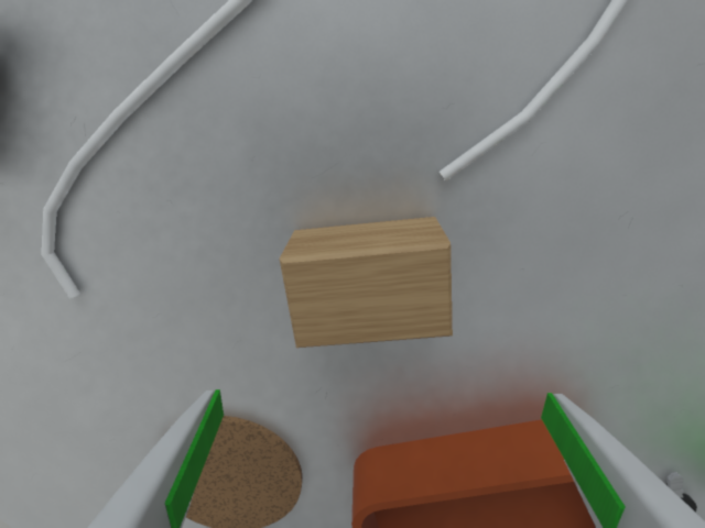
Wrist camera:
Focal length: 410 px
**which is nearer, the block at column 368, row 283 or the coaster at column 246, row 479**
the block

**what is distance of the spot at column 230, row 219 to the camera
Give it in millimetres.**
181 millimetres

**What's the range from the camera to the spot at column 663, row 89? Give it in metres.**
0.16 metres

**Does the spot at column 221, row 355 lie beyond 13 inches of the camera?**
no

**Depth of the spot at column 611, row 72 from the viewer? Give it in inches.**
6 inches

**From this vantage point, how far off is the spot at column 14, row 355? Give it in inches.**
8 inches

